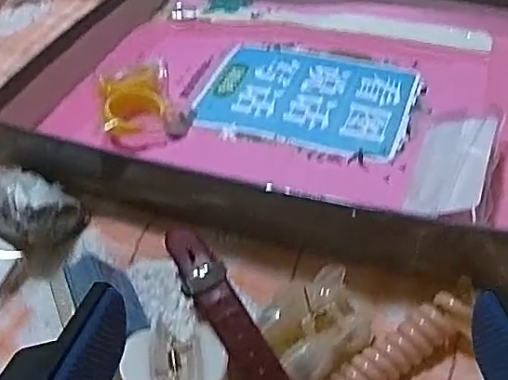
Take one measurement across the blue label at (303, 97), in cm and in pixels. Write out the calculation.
Real size: about 12.8 cm
Edges: (207, 77), (410, 119)
Size in the image = sqrt((410 - 207)^2 + (119 - 77)^2) = 207 px
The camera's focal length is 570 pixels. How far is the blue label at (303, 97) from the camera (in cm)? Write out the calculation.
Distance from the camera = focal length * real size / size in the image = 570 * 12.8 / 207 = 35.2 cm
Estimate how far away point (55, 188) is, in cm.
26.5
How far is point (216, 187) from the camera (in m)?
0.243
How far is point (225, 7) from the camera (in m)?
0.435
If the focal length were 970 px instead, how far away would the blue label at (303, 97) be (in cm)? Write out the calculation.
Distance from the camera = focal length * real size / size in the image = 970 * 12.8 / 207 = 60.0 cm
